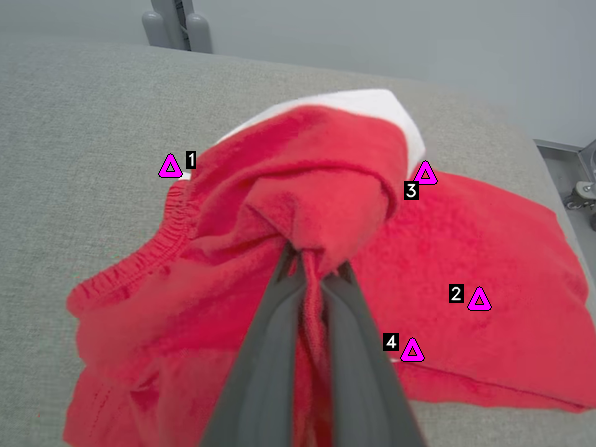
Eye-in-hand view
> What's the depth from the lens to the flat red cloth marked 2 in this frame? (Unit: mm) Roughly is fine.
about 182 millimeters
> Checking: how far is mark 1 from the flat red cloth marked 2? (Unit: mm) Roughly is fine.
about 231 millimeters
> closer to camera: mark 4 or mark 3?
mark 4
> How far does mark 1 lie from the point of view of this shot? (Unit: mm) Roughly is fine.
about 232 millimeters
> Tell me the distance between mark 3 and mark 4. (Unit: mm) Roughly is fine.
about 123 millimeters
